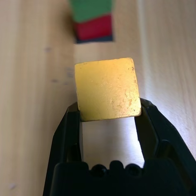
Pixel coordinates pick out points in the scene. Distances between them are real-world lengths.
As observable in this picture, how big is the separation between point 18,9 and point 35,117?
0.154 metres

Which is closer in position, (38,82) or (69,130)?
(69,130)

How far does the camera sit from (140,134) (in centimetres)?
11.4

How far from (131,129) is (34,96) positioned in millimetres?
123

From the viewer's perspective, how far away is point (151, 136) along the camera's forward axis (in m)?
0.092

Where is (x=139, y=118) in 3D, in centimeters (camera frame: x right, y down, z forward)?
(2.9, 1.5, 11.7)

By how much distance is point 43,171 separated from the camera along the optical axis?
177 millimetres

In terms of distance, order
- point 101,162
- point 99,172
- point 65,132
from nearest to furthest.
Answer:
point 99,172, point 65,132, point 101,162

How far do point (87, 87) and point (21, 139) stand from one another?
12.5 cm

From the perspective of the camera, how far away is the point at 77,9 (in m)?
0.156

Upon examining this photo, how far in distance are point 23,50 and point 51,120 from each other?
0.100 metres

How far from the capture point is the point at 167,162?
0.063m

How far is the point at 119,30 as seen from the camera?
0.207m

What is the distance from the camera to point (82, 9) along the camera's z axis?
0.157m

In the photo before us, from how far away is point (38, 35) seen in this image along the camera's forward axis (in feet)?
0.689

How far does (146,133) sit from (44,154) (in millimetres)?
130

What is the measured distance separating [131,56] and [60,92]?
0.316 ft

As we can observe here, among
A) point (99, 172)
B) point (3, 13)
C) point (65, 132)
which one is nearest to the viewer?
point (99, 172)

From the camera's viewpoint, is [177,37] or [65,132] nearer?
[65,132]

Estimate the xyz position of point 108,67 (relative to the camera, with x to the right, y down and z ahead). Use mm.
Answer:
(7, -20, 111)

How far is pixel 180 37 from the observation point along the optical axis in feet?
0.667

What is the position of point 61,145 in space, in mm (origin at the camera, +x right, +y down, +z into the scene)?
(-19, 25, 82)
